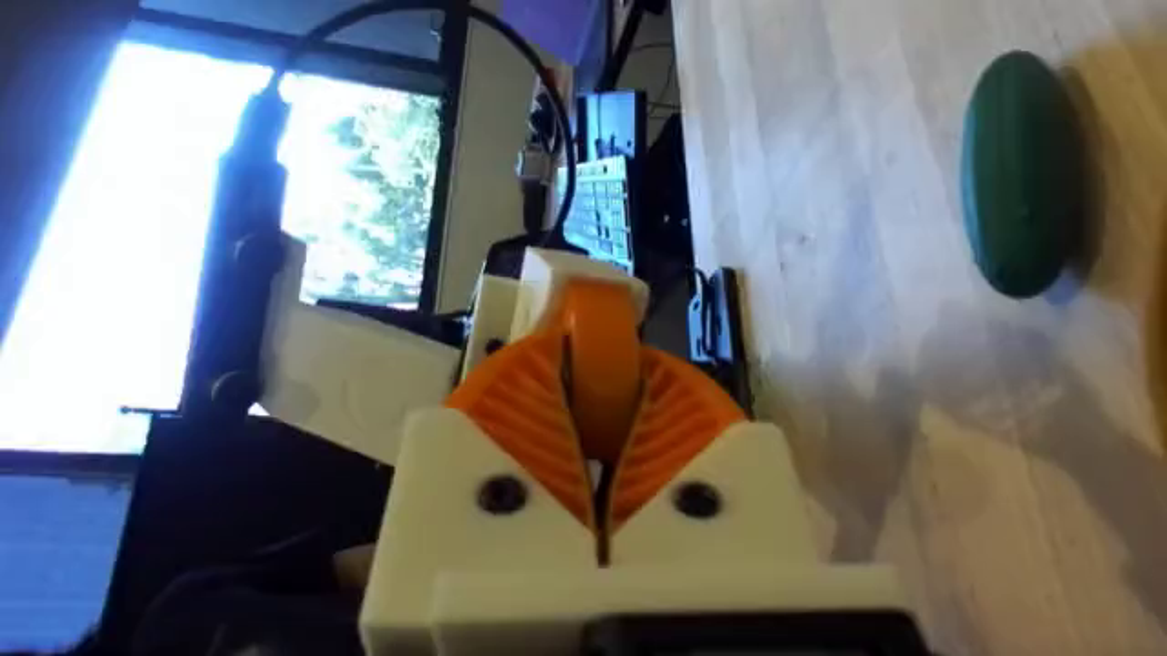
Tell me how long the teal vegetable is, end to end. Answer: 87 millimetres
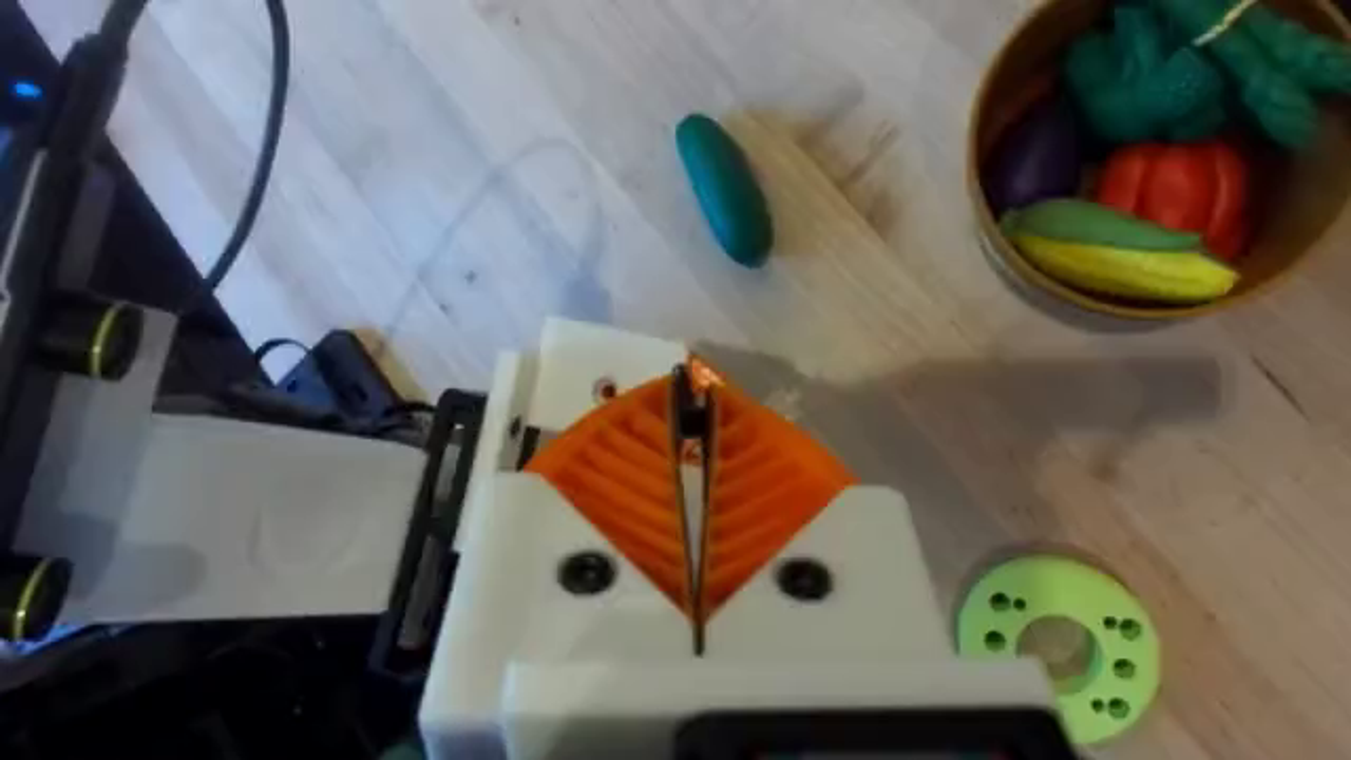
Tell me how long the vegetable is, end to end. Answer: 90 millimetres
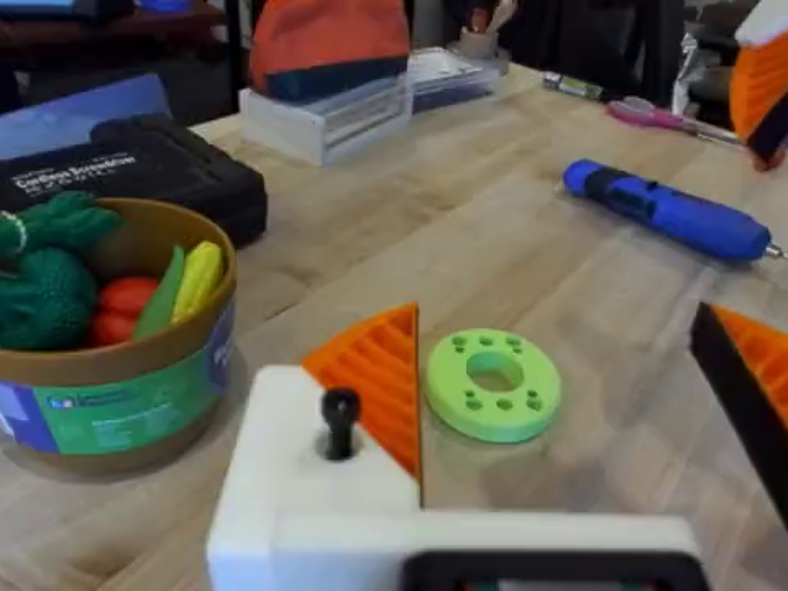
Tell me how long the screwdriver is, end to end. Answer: 232 millimetres
